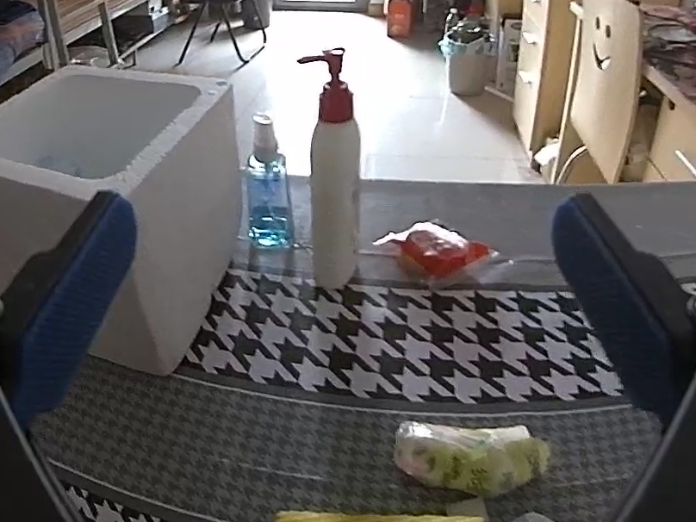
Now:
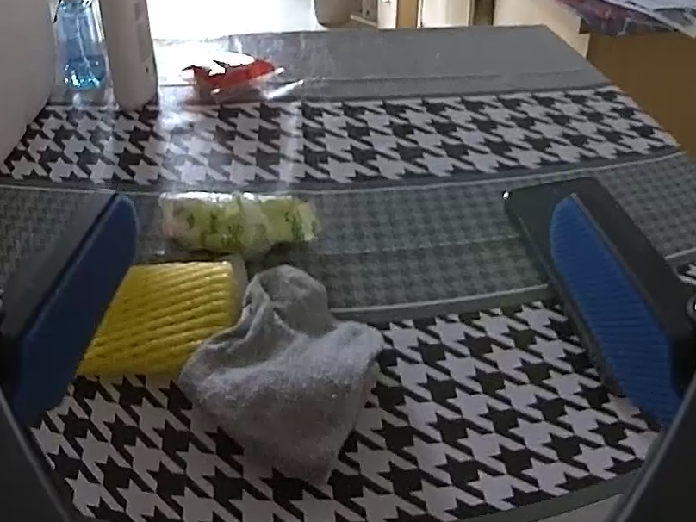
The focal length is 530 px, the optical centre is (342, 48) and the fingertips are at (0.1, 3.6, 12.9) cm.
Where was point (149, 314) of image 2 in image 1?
out of view
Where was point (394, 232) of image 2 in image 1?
[614, 458]
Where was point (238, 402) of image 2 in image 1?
out of view
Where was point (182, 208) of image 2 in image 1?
[423, 449]
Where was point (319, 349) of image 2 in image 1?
out of view
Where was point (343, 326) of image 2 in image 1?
out of view
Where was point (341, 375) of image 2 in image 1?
out of view
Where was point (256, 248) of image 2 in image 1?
[499, 491]
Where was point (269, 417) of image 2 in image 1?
out of view
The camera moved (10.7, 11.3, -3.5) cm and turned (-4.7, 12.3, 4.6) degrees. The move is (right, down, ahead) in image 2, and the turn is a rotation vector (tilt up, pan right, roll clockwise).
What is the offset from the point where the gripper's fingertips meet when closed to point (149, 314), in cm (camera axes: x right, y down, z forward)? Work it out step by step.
Match in image 1: out of view, so can't triangulate
Depth ≈ 22.0 cm
Right of the camera ≈ -9.3 cm
Down from the camera ≈ 12.9 cm
From the fingertips = (right, down, depth) − fingertips = (-9.3, 12.9, 22.0) − (0.1, 3.6, 12.9) = (-9.4, 9.3, 9.1) cm
Is that point where the fingertips would close? no
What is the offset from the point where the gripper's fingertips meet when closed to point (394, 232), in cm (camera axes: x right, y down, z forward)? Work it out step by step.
Match in image 1: (614, 458)
Lens distortion: too large to triangulate
Depth ≈ 31.2 cm
Right of the camera ≈ 3.2 cm
Down from the camera ≈ 11.3 cm
From the fingertips = (right, down, depth) − fingertips = (3.2, 11.3, 31.2) − (0.1, 3.6, 12.9) = (3.1, 7.7, 18.3) cm
Is that point where the fingertips would close? no
